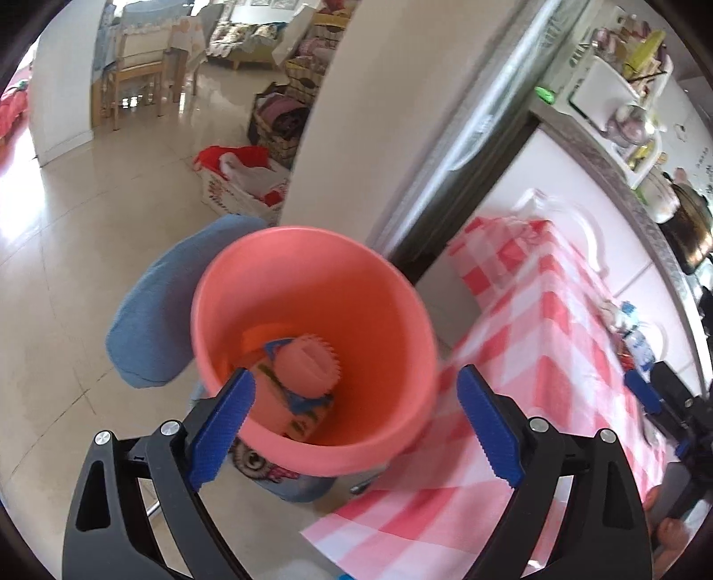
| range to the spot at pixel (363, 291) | 30.4 centimetres. |
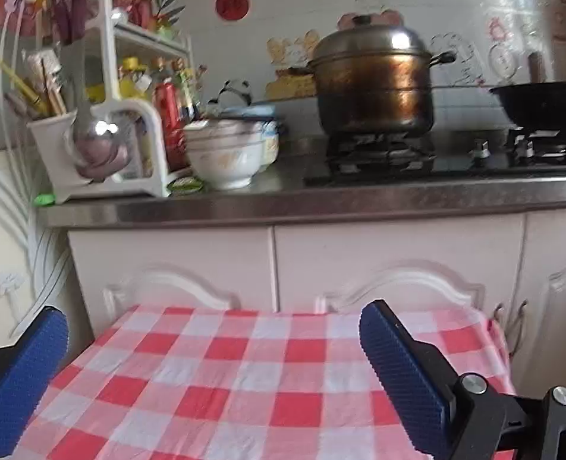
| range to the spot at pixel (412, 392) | 8.5 centimetres. |
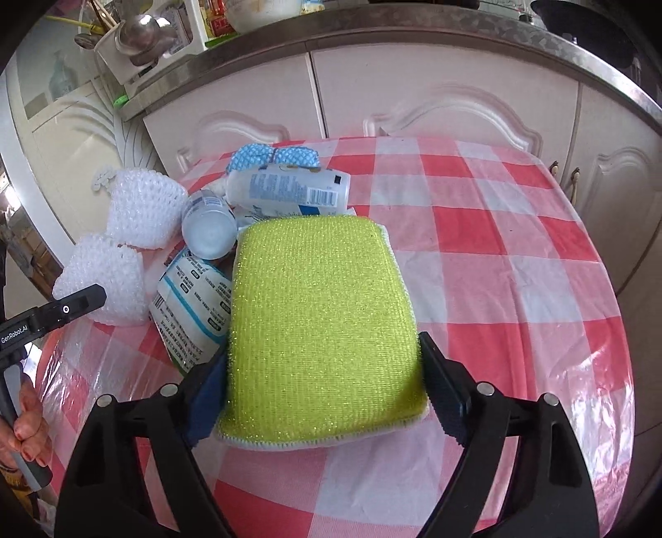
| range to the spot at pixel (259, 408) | 8.1 centimetres. |
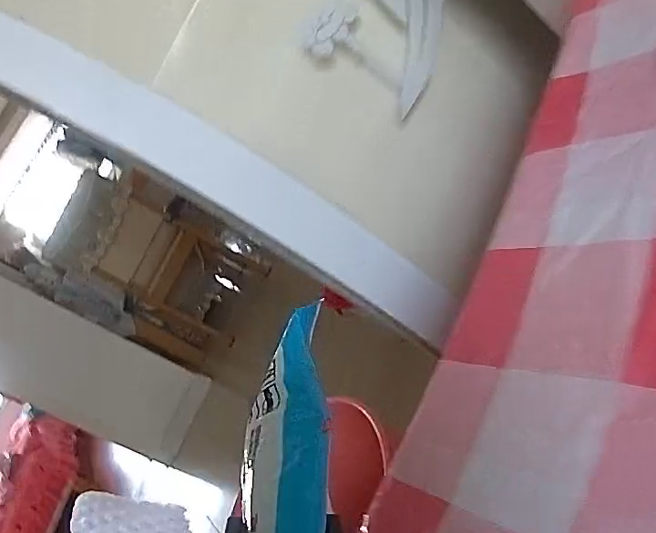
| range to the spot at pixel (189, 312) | 250.5 centimetres. |
